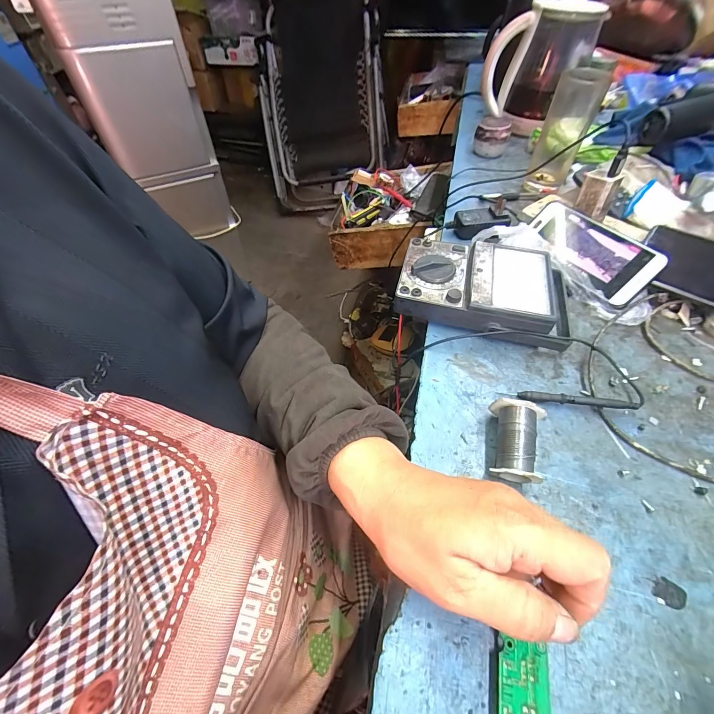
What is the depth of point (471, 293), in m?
0.371
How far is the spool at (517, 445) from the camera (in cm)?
28.7
